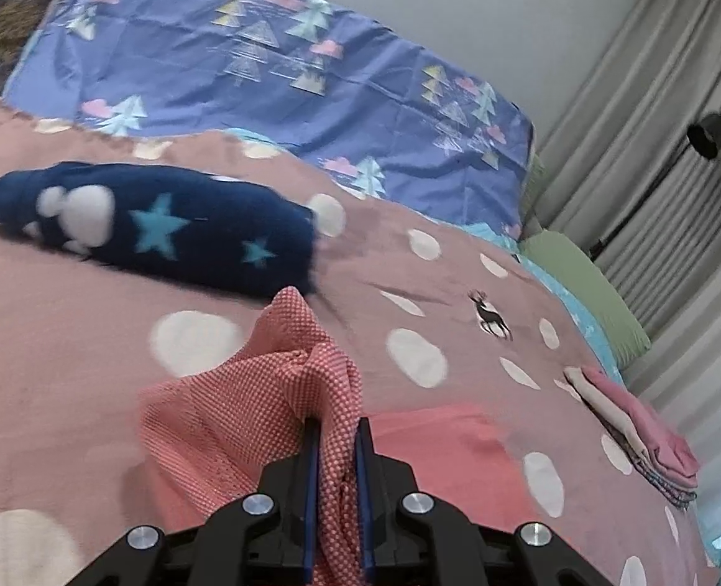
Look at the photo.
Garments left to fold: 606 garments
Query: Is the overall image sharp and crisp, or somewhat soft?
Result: Somewhat soft
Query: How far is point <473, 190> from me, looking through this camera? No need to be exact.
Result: about 108 centimetres
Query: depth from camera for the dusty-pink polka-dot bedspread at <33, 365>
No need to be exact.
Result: about 17 centimetres
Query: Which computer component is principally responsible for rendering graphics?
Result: The graphics processing unit (GPU)
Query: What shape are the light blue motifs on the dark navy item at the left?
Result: Five-pointed stars
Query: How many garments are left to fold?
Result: 606 garments
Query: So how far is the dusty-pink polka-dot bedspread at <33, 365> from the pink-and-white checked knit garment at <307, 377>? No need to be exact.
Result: about 19 centimetres
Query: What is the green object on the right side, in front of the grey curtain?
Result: It appears to be a pillow or cushion.
